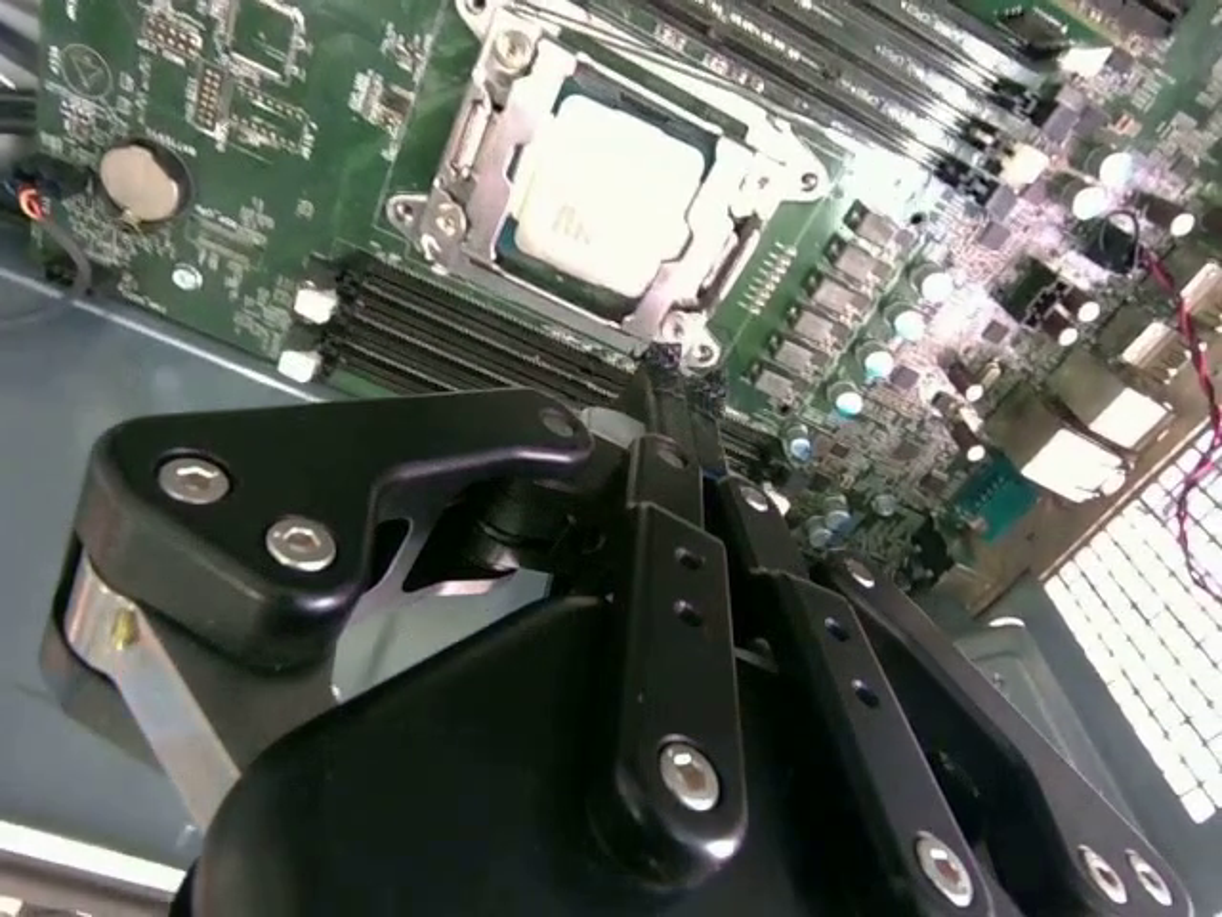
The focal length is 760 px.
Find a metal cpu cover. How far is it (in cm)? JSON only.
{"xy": [638, 214], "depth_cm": 19.7}
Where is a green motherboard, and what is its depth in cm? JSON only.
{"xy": [913, 266], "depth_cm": 21.0}
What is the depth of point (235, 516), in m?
0.070
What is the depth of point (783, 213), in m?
0.203
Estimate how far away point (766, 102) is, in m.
0.188
